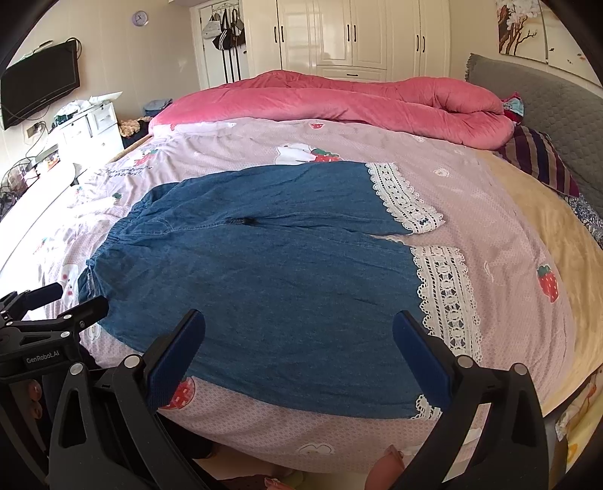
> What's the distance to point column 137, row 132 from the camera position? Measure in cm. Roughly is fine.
138
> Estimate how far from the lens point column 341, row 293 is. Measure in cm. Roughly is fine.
22
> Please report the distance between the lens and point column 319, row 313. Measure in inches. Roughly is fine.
8
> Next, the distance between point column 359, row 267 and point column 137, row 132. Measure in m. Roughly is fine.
2.04
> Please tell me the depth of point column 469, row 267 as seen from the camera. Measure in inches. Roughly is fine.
9
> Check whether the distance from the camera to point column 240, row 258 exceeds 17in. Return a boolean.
False
